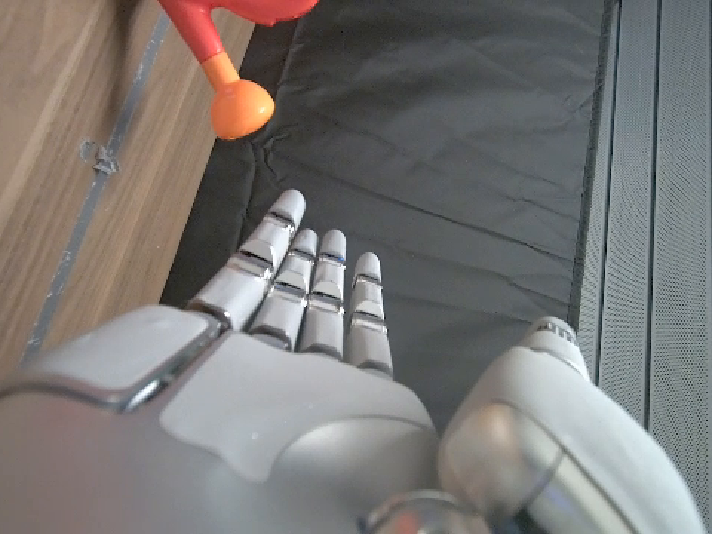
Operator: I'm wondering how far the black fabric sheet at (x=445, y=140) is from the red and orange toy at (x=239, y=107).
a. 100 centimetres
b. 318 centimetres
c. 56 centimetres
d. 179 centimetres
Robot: c
